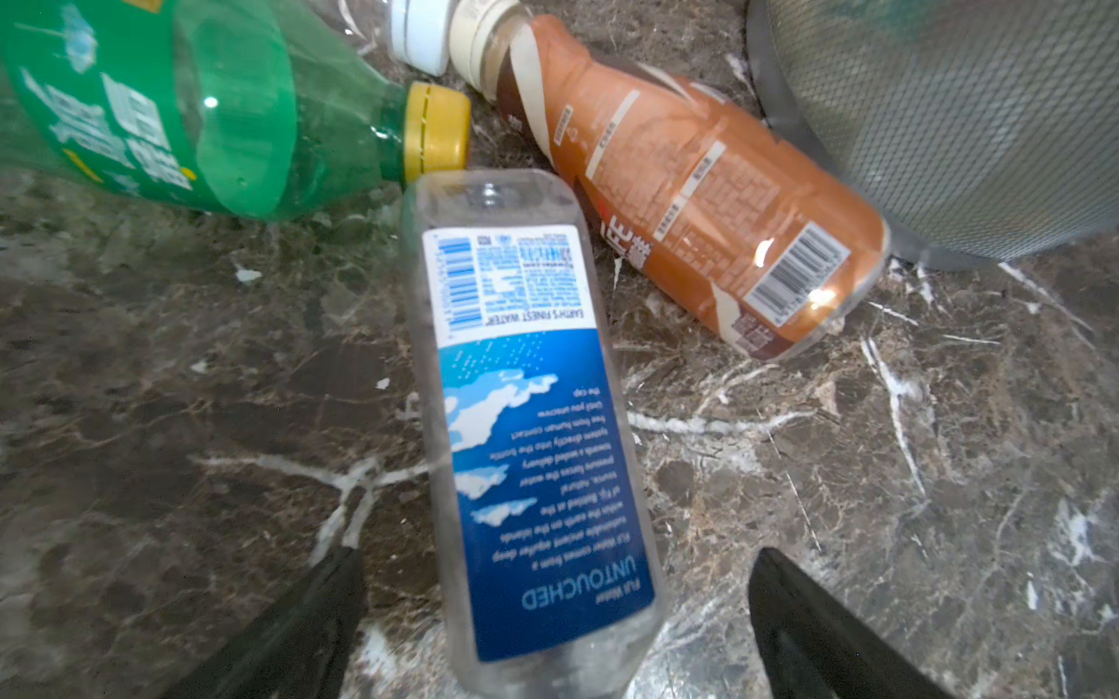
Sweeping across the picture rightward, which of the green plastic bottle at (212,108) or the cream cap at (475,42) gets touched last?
the cream cap
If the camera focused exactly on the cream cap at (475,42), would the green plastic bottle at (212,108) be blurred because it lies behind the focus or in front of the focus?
in front of the focus
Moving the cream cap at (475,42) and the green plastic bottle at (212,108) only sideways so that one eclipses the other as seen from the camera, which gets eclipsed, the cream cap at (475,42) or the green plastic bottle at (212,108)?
the cream cap
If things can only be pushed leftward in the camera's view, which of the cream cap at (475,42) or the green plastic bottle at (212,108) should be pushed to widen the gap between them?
the green plastic bottle
